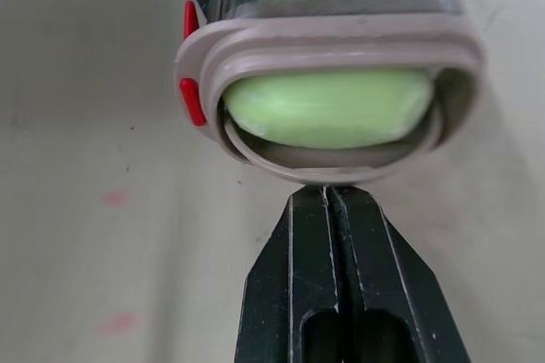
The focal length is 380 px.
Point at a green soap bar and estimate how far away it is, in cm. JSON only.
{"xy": [356, 107], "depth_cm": 7.1}
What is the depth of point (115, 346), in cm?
10.0
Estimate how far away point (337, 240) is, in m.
0.075
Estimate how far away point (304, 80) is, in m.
0.071
